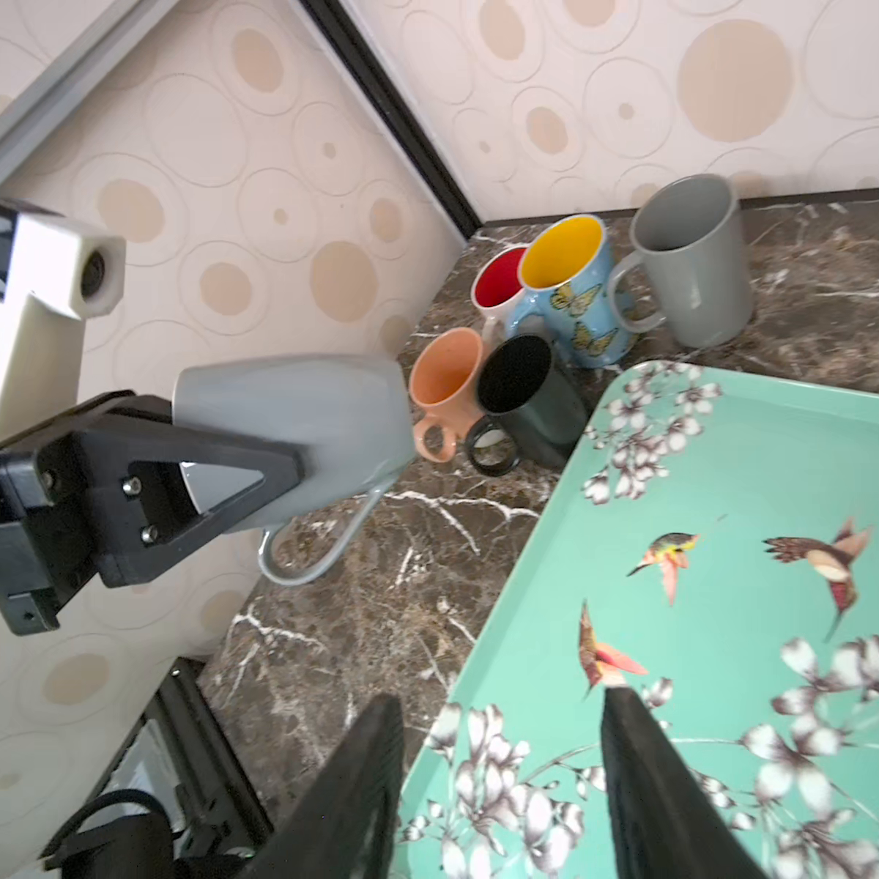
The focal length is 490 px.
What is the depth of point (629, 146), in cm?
56.8
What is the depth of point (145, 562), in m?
0.21
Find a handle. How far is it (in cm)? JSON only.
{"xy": [628, 264], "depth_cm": 40.7}
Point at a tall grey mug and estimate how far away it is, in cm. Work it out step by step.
Position in the image: (696, 203)
Edges: (610, 274), (746, 253)
Span in the image = √((746 - 610)² + (274 - 253)²) = 138 px
Physical span ≈ 10.5 cm
Depth = focal length × physical span / span in the image = 490 × 10.5 / 138 = 37.3 cm
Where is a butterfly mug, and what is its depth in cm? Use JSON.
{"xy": [564, 309], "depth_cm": 43.8}
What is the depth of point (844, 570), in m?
0.31
